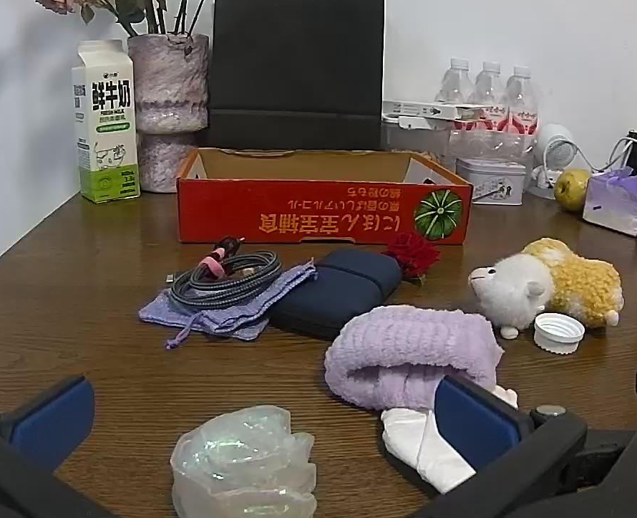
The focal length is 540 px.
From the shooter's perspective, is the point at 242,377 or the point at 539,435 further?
the point at 242,377

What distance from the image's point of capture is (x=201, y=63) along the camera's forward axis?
737mm

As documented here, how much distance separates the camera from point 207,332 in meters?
0.37

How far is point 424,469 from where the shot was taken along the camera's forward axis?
239 millimetres

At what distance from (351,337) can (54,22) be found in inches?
31.37

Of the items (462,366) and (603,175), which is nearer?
(462,366)

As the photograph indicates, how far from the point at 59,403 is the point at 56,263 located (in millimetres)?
437

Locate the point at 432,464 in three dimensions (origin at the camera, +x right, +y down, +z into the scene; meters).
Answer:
(0.056, 0.098, 0.240)

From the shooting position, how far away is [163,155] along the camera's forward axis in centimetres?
76.4

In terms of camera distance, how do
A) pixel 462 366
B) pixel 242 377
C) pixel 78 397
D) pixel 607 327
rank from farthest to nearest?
pixel 607 327 → pixel 242 377 → pixel 462 366 → pixel 78 397

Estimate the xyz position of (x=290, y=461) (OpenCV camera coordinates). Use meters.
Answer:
(-0.010, 0.078, 0.196)

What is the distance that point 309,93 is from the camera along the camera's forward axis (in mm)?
758

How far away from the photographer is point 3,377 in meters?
0.30

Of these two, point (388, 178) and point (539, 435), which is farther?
point (388, 178)

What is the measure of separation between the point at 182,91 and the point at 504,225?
49.1cm

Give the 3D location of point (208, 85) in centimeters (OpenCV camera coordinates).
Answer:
(-15.8, -25.5, 74.4)

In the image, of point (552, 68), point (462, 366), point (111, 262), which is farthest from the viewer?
point (552, 68)

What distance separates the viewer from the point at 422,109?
77.7 centimetres

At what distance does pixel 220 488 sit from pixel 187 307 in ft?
0.72

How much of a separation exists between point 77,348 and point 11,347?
0.171 feet

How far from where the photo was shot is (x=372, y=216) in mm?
580

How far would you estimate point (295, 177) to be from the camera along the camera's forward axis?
78.1 centimetres

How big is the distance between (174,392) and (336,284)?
15.4 centimetres
